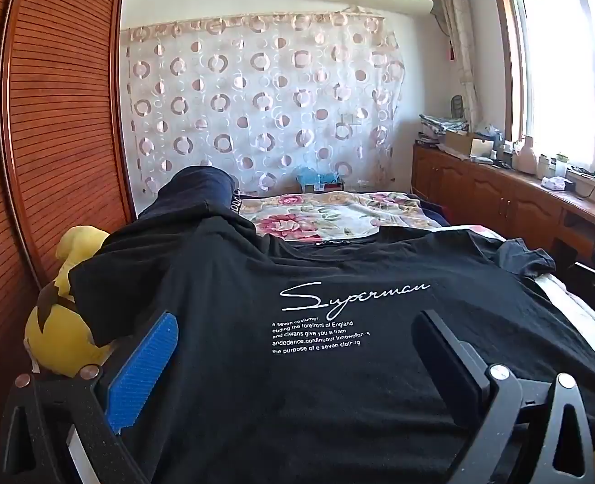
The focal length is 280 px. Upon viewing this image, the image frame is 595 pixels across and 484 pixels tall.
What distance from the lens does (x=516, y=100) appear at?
1.34 meters

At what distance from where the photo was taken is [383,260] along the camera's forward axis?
41.7cm

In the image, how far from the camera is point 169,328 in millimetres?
106

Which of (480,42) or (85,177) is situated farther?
(480,42)

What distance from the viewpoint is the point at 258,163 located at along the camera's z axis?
2082 millimetres

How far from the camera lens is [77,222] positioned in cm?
77.8

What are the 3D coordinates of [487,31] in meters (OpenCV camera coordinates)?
(1.458, -1.580, 1.308)

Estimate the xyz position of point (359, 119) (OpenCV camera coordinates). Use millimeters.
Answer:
(482, -944, 2013)

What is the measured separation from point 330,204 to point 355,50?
1.35m

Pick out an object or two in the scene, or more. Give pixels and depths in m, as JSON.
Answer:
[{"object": "black T-shirt", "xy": [301, 384], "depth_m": 0.225}]

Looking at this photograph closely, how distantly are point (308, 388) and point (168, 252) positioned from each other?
195 mm

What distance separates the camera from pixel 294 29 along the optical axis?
166.5 centimetres

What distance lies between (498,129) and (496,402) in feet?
7.38

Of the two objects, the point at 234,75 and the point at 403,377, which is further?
the point at 234,75

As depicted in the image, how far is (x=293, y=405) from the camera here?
20.4cm

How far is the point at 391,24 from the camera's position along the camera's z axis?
171.0 cm

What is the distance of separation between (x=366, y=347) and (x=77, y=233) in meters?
0.62

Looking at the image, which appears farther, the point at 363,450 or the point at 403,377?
the point at 403,377
